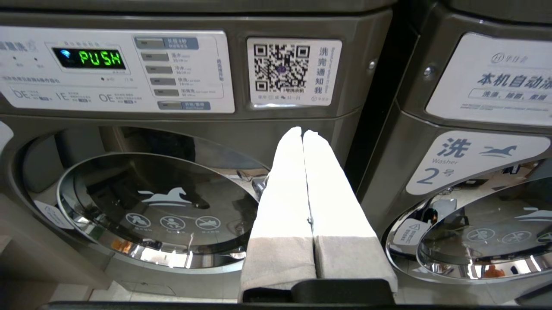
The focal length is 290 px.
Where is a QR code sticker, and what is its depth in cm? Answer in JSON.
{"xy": [280, 58], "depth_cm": 30.6}
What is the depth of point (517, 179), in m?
0.443
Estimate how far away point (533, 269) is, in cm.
68.5
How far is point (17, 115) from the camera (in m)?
0.374
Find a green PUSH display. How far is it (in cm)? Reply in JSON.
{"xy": [83, 58], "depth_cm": 30.2}
